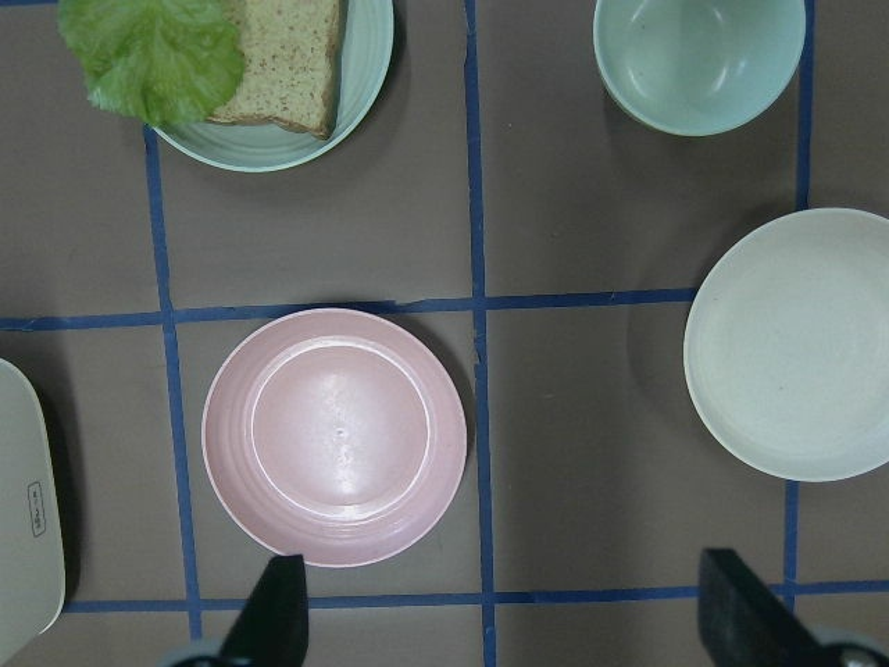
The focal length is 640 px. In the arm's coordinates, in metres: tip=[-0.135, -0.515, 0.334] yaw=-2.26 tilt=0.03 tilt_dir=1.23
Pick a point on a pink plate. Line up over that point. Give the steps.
Pink plate: pixel (335, 424)
Where the gripper would land: (477, 358)
Gap right in the image ≈ -0.113 m
Gap up in the image ≈ -0.052 m
Image right, in the arm's axes = (cos(yaw), sin(yaw)) = (cos(-2.26), sin(-2.26)) = (-0.636, -0.772)
Image up, in the arm's axes = (-sin(yaw), cos(yaw)) = (0.772, -0.636)
Move = gap right × image right + gap up × image up = -0.113 × (-0.636, -0.772) + (-0.052) × (0.772, -0.636) = (0.032, 0.120) m
New position = tip + move = (-0.135, -0.515) + (0.032, 0.120) = (-0.103, -0.395) m
Length of the move = √(0.032² + 0.120²) = 0.124 m
Lined up to begin with (within 0.02 m)? 0.124 ≥ 0.02, so no
